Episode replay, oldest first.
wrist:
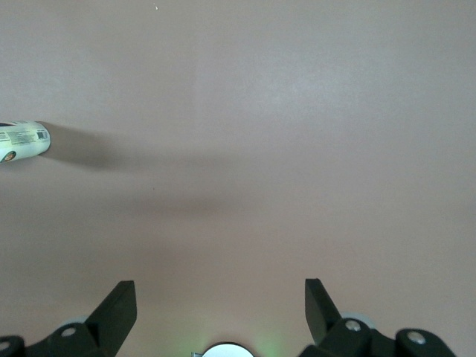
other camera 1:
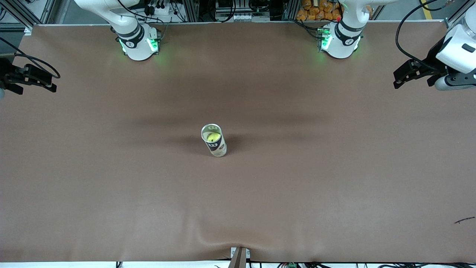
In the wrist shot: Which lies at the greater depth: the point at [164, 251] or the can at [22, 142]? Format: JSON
{"answer": "point at [164, 251]"}
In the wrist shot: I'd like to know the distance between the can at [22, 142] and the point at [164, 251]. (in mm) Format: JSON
{"answer_mm": 356}
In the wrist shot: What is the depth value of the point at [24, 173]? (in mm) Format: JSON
{"answer_mm": 633}
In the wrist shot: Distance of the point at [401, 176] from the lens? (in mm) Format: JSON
{"answer_mm": 615}
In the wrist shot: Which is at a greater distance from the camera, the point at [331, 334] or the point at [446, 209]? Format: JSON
{"answer": "point at [446, 209]"}
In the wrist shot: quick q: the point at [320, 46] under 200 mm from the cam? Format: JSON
{"answer": false}
